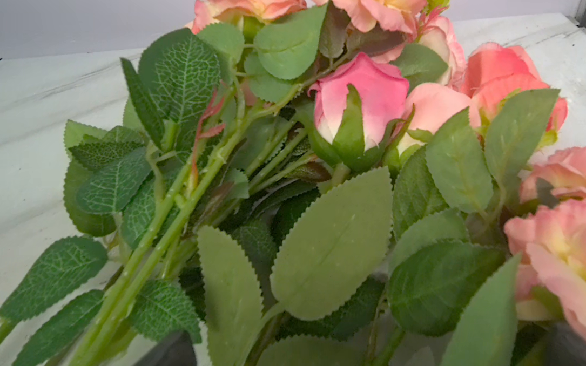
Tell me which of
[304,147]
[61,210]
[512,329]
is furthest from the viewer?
[61,210]

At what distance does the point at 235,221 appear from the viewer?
201mm

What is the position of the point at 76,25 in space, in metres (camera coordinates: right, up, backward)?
(-0.226, 0.160, -0.427)

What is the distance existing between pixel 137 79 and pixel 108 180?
52mm

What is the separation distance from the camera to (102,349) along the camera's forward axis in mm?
150

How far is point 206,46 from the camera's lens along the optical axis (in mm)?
193

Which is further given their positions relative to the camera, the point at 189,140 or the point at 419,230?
the point at 189,140

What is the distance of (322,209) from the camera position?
0.174 m

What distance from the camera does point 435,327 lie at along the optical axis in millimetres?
146

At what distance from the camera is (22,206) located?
0.267 m

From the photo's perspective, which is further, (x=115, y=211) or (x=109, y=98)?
(x=109, y=98)

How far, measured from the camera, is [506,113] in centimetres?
17.2

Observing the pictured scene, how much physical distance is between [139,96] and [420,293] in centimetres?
14.3

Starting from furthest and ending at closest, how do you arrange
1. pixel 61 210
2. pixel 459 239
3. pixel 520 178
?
pixel 61 210, pixel 520 178, pixel 459 239

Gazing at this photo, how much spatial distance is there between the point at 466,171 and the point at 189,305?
5.31 inches

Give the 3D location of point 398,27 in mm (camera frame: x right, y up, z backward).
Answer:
(53, 73, -171)

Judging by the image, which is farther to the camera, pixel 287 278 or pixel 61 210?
pixel 61 210

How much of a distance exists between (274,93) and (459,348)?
14.0 centimetres

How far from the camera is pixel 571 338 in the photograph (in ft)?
0.255

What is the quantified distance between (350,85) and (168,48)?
0.091m

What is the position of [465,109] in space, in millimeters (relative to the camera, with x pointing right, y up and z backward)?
(83, 33, -161)

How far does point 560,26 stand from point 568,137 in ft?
0.598

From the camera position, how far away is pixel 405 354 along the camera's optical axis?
15.7 cm
